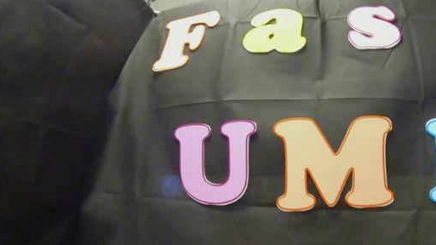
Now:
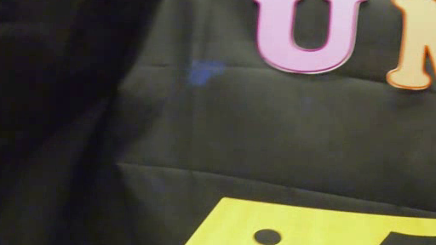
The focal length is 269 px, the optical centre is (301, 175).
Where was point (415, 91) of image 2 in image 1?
[304, 211]
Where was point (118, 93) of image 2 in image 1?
[82, 213]
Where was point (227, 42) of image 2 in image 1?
[159, 176]
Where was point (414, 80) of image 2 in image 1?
[300, 202]
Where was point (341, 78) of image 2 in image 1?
[244, 207]
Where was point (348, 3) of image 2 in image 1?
[241, 139]
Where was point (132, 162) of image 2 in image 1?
out of view
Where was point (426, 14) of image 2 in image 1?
[304, 136]
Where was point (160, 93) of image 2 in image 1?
[114, 215]
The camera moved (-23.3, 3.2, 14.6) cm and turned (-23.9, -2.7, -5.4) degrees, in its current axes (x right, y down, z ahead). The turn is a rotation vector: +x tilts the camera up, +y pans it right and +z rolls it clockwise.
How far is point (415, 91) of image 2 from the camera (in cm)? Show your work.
Same point in image 1: (304, 211)
Lens distortion: too large to triangulate
Depth by eye ≈ 59.6 cm
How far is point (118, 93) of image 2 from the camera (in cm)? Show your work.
Same point in image 1: (82, 213)
Lens distortion: too large to triangulate
Depth by eye ≈ 63.2 cm
